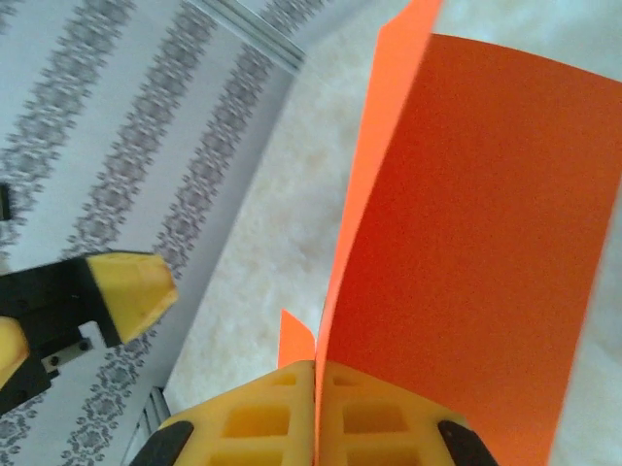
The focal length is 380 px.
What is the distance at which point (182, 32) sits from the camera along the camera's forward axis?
2.357 ft

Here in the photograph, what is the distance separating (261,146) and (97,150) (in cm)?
30.9

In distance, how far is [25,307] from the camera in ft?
0.69

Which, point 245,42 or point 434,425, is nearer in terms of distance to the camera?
point 434,425

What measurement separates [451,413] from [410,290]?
0.277ft

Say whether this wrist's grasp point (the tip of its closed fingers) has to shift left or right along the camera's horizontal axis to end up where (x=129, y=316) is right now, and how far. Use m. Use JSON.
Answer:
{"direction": "left", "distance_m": 0.112}

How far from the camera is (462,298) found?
0.504 feet

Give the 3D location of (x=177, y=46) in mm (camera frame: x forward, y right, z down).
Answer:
(715, -252, -361)

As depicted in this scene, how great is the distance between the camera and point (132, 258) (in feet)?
0.77

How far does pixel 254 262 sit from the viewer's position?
56.6 cm

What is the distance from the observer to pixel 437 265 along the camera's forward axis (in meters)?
0.15

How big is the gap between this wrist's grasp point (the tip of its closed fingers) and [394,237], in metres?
0.07

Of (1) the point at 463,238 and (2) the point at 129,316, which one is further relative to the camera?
(2) the point at 129,316

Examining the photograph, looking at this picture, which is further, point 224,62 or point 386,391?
point 224,62

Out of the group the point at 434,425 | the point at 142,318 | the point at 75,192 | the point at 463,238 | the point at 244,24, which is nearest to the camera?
the point at 434,425

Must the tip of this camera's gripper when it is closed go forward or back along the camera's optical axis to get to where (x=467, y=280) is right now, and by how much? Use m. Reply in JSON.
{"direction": "forward", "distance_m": 0.061}

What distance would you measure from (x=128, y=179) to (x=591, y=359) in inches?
27.78

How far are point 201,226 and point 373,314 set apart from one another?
2.158 feet

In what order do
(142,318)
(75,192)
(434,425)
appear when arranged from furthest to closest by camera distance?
(75,192) → (142,318) → (434,425)

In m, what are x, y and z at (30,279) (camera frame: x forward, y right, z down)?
(0.219, -0.163, 0.024)

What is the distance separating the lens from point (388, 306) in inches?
5.81

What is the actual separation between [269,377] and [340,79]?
1.827 feet

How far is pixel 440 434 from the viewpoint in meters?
0.06

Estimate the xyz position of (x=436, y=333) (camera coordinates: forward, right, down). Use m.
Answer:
(0.151, 0.050, 0.038)

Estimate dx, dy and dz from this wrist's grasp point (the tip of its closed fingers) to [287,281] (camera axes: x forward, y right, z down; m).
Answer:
(0.370, -0.030, 0.018)

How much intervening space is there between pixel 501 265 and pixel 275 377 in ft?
0.38

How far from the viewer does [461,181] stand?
0.15m
